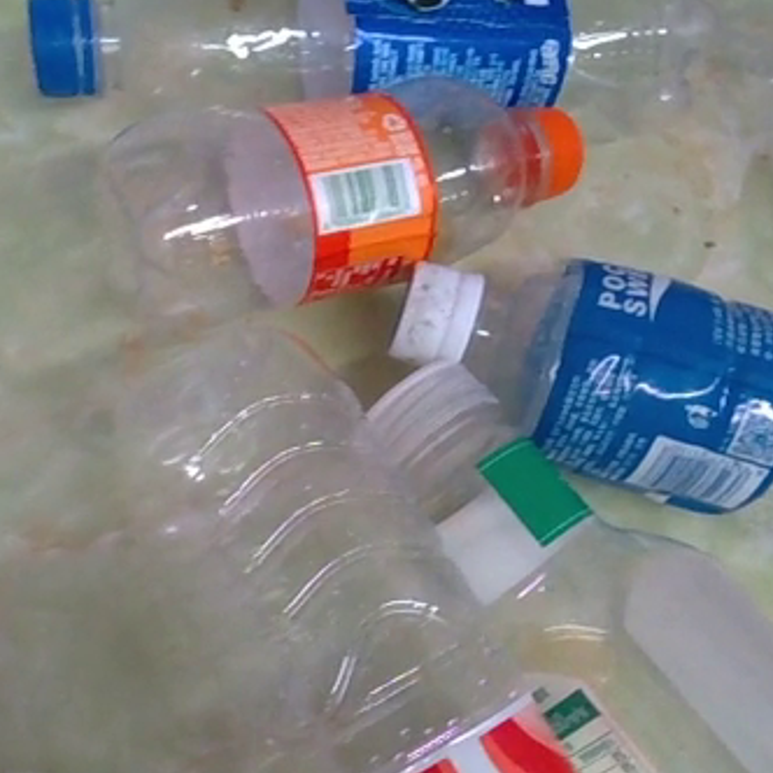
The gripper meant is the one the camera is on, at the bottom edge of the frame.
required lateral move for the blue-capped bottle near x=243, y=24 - left
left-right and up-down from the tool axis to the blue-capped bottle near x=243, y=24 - 0.028 metres to the left, 0.052 metres up
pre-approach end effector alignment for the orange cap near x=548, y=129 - 0.071 metres to the right, 0.022 metres up
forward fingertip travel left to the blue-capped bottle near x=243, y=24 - 0.252 metres
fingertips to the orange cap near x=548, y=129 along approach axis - 0.243 metres
